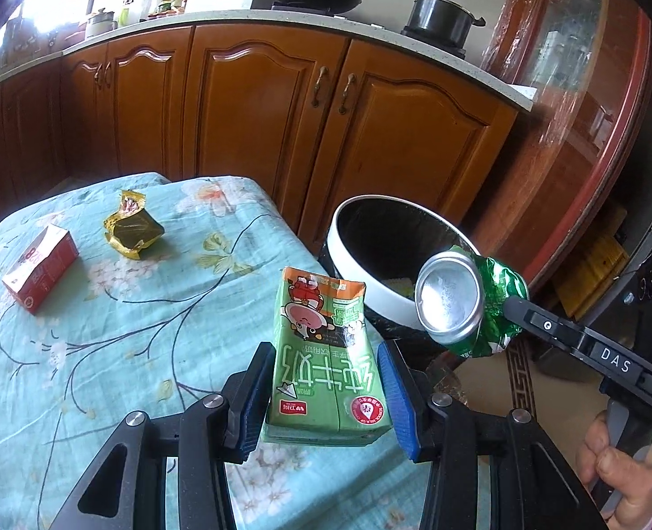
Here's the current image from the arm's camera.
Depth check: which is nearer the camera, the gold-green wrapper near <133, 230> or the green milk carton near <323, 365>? the green milk carton
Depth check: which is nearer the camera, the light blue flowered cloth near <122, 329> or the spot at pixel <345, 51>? the light blue flowered cloth near <122, 329>
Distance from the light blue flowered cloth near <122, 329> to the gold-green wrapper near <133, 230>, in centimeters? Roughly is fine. roughly 9 cm
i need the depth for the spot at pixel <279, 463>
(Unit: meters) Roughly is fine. roughly 0.14 m
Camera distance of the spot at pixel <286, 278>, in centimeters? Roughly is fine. roughly 14 cm
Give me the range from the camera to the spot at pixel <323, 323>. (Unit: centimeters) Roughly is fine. roughly 13 cm
